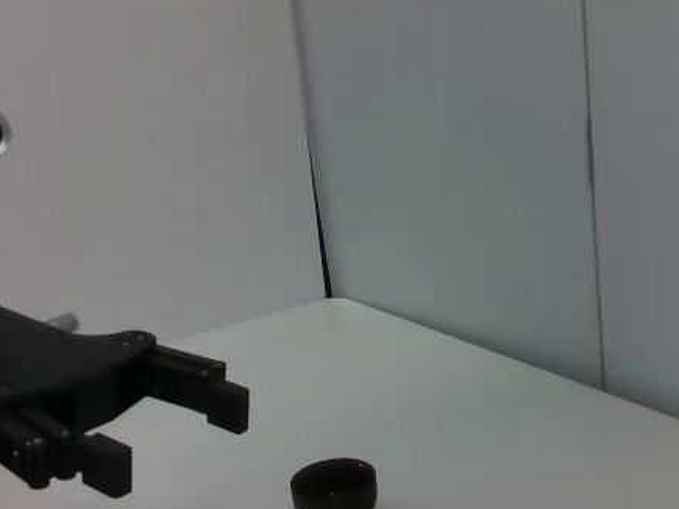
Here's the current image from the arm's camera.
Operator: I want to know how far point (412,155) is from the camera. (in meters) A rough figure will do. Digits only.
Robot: 0.85
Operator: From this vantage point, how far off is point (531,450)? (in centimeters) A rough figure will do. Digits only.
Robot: 63
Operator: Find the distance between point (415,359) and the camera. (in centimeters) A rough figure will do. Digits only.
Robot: 82
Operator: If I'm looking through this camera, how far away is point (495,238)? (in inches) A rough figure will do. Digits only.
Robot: 31
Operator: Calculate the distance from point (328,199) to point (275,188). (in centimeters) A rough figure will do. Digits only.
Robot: 6
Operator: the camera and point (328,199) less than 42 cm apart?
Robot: no
